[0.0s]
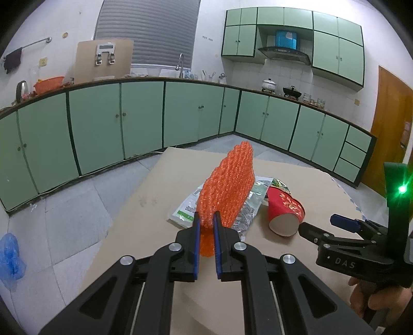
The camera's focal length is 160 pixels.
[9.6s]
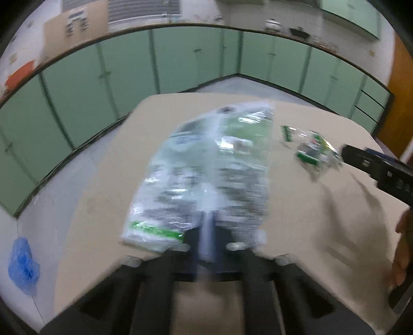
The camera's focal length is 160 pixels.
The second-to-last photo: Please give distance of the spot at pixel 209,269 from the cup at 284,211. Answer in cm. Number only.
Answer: 13.0
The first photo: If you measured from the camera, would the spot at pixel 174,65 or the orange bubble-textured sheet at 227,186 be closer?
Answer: orange bubble-textured sheet at 227,186
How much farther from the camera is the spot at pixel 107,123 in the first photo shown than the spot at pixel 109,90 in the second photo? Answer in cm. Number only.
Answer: 13.5
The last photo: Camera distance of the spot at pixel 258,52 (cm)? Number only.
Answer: 149.0
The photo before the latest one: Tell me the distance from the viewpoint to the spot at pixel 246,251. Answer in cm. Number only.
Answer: 7.4
